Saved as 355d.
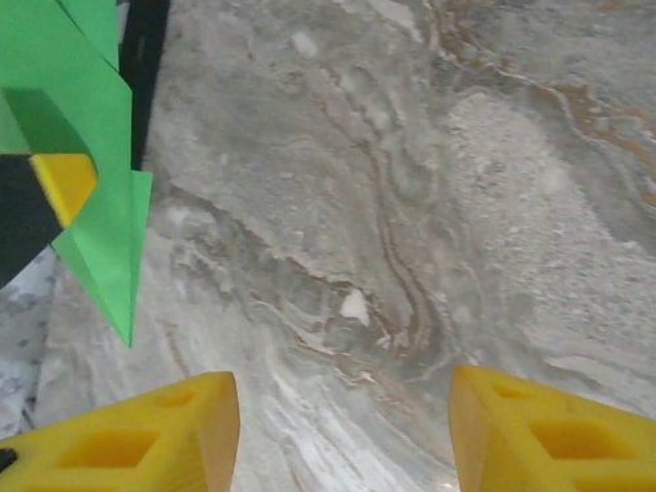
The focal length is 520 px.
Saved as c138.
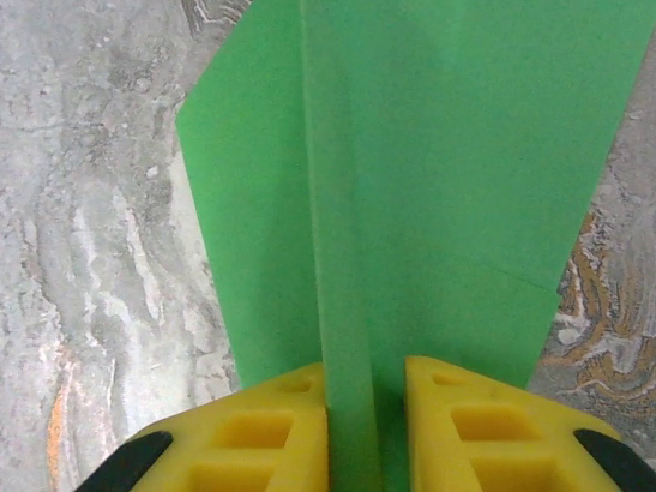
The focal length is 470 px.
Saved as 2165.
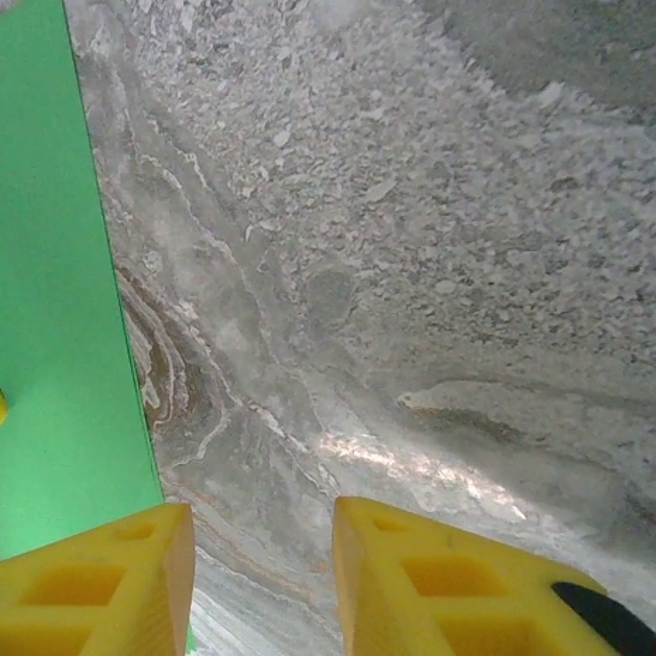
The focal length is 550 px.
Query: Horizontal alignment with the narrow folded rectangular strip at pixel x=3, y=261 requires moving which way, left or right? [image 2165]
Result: Left
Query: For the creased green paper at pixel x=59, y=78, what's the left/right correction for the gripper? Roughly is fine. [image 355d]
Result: 137 millimeters left
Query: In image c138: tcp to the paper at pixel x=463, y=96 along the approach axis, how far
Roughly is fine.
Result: 44 millimeters
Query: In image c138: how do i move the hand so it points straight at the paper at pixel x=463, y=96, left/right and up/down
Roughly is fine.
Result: 22 millimeters right, 47 millimeters up
